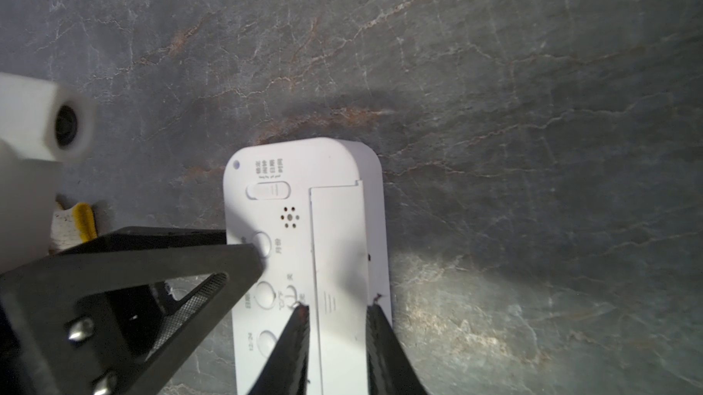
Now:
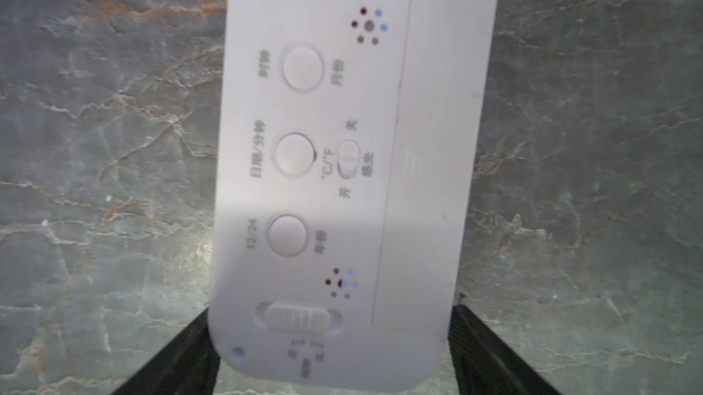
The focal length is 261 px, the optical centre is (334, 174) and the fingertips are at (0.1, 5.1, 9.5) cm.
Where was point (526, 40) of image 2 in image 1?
[451, 167]
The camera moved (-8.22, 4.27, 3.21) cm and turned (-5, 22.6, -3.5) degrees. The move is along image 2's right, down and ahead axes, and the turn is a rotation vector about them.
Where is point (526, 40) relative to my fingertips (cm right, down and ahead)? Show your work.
Same point in image 1: (451, 167)
Lens distortion: small
Corrected for the turn = (451, 167) rotated by (5, -22.6, 3.5) degrees = (342, 149)
Disparity in x = 342 - 526 = -184 px
Pixels from centre = 342 - 334 = 8 px
Depth = (focal length * move right - pixels from centre * move ahead) / disparity = (261 * (-8.22) - 8 * 3.21) / (-184) = (-2145.42 - 25.68) / (-184) = -2171.1 / (-184) = 11.8 cm
Right of the camera: about 8.7 cm
Down from the camera: about -5.7 cm
From the fingertips = (right, down, depth) - fingertips = (8.7, -5.7, 11.8) - (0.1, 5.1, 9.5) = (8.6, -10.8, 2.3) cm
Would the fingertips close on that exact spot? no
